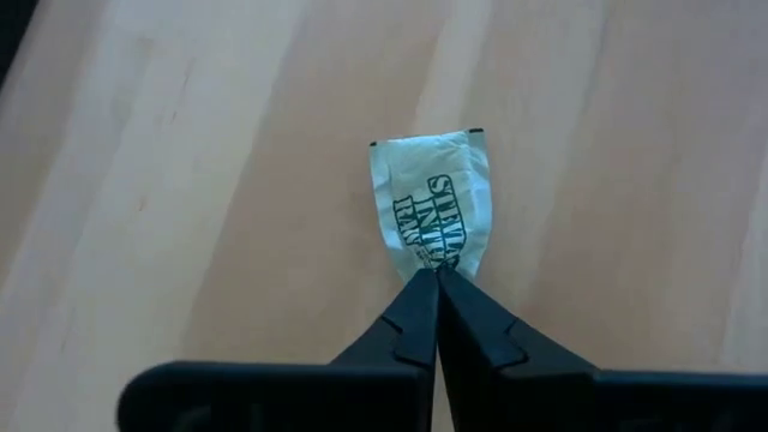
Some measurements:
object width the white packet located at (430, 178): 0.029 m.
